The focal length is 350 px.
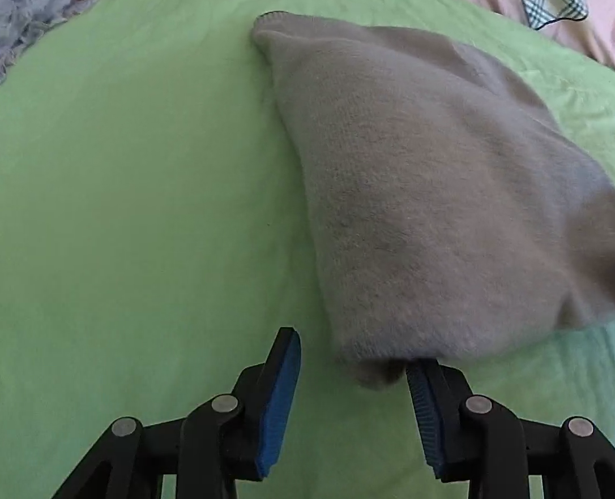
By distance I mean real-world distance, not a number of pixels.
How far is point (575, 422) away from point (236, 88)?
0.27m

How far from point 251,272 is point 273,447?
0.299 feet

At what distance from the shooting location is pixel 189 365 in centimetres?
12.9

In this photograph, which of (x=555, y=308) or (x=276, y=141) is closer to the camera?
(x=555, y=308)

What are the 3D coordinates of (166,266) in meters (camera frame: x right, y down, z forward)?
(-0.065, 0.008, 0.152)

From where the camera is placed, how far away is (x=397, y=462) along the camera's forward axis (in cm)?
11.7

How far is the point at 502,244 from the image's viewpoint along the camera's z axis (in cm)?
13.3

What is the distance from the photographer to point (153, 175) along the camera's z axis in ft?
0.59

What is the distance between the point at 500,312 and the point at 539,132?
153mm

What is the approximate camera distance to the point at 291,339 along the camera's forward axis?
0.355ft

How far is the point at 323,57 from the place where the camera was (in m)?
0.19

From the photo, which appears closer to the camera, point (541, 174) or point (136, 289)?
point (136, 289)

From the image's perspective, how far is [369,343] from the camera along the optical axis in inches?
4.19

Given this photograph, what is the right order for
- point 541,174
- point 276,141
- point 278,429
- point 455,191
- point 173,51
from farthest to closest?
point 173,51, point 276,141, point 541,174, point 455,191, point 278,429

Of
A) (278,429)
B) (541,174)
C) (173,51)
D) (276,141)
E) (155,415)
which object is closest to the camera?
(278,429)

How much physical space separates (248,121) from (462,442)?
210mm

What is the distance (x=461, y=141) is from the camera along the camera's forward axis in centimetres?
15.8

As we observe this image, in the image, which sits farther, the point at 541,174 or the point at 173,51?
the point at 173,51

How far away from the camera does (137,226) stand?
16.1 cm

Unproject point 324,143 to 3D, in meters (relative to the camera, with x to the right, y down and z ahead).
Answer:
(0.007, -0.050, 0.158)

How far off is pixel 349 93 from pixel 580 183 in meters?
0.16

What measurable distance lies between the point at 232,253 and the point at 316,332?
0.175ft

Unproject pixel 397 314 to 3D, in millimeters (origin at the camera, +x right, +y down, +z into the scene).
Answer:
(29, 21, 107)
